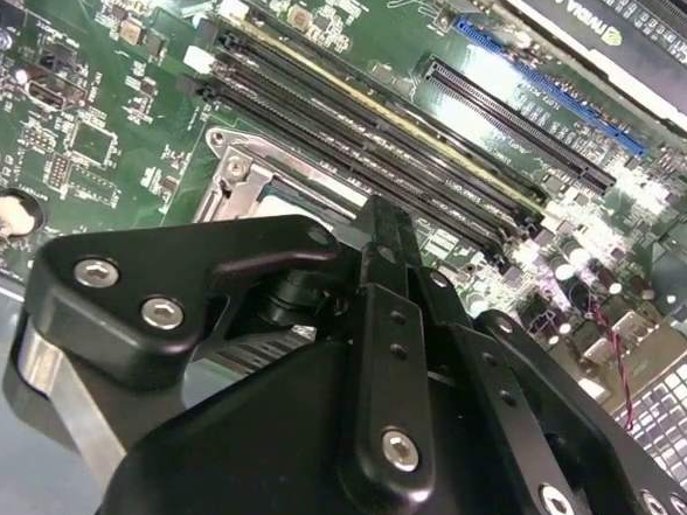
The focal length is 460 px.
- Please compute the straight-line distance between the spot at (345, 349) and the spot at (340, 424). I need it in centimetres. Digits only.
= 1.9
- Depth to the spot at (409, 427), please. I need it in centimetres. Digits only.
= 6.8
- Which one is less deep in the scene, the spot at (402, 238) or the spot at (60, 384)?
= spot at (60, 384)
- What's the camera's distance to the spot at (345, 349) (centimetres)? Digits only.
= 8.8
- Estimate depth: the spot at (133, 380). I need it in centimetres. Digits only.
= 6.9
- Say the depth of the spot at (541, 443). I need it in centimetres. Digits only.
= 7.6
